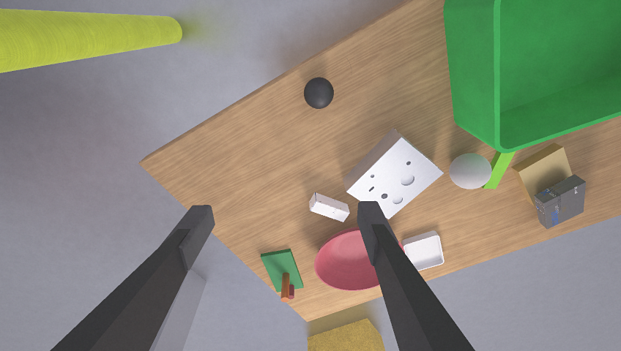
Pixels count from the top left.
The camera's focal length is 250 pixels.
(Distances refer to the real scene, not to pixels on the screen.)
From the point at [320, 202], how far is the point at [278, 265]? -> 19.6 cm.
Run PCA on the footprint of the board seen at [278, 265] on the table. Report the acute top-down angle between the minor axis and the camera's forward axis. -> 78 deg.
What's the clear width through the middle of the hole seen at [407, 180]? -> 2.2 cm.
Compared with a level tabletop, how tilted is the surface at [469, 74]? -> 90 deg.
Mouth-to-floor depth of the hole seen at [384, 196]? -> 1.1 cm.
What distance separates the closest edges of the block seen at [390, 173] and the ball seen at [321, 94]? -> 10.6 cm.
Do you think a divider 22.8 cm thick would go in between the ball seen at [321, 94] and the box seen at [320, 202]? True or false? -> False.
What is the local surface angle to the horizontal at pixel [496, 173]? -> 0 deg.
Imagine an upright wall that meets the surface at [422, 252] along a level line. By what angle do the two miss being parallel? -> 90 deg.
